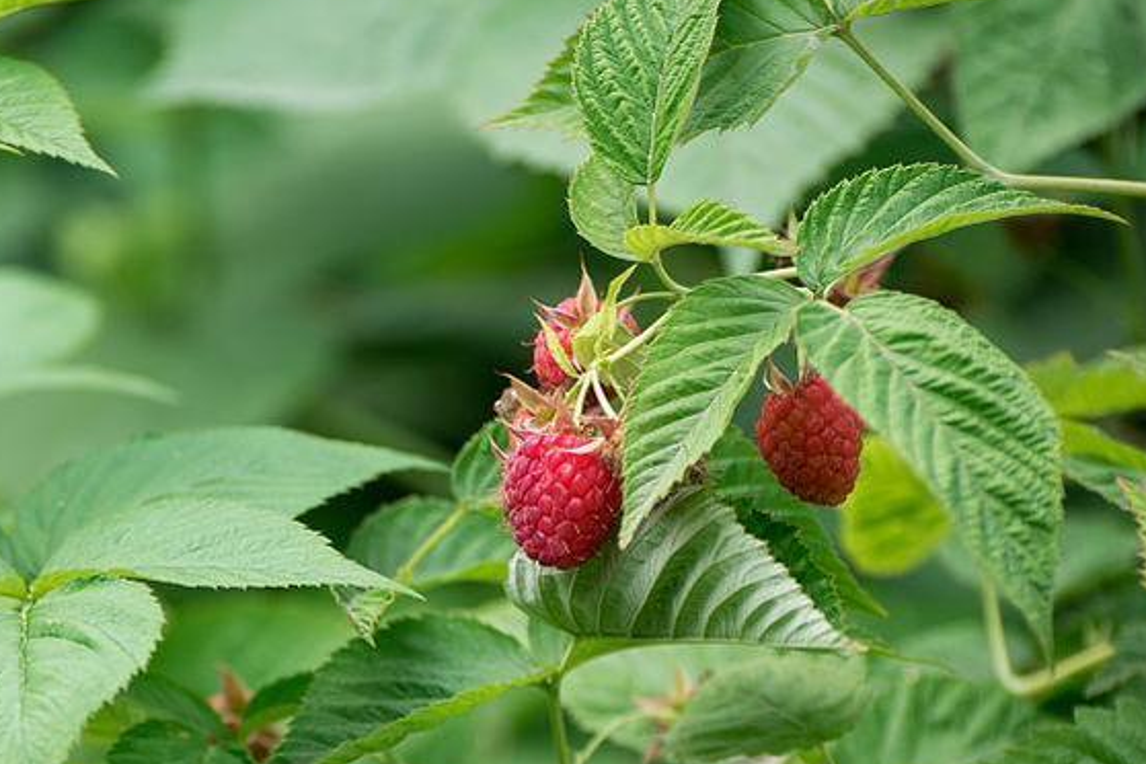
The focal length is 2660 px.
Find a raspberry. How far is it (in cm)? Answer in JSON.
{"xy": [561, 493], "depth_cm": 36.0}
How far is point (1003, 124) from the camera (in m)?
0.524
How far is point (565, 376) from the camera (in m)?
0.375
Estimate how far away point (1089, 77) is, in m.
0.526
